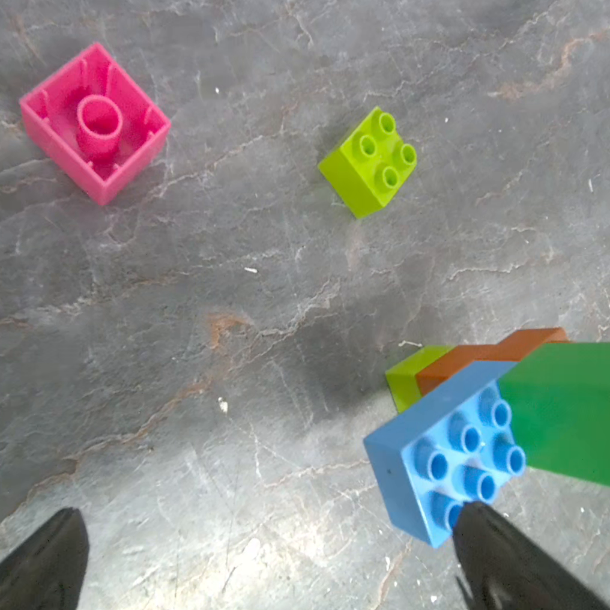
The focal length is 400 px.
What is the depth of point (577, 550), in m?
0.245
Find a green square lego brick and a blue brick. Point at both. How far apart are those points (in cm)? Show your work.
Green square lego brick: at (565, 389), depth ≈ 12.2 cm
Blue brick: at (445, 454), depth ≈ 12.7 cm
Offset across the image ≈ 4.0 cm
Depth offset = 12.7 - 12.2 = 0.5 cm
Distance = √(offset across the image² + depth offset²) = √(4.0² + 0.5²) = 4.0 cm
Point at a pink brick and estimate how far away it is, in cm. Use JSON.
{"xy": [92, 119], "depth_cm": 13.1}
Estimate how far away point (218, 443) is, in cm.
15.6
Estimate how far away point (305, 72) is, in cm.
19.0
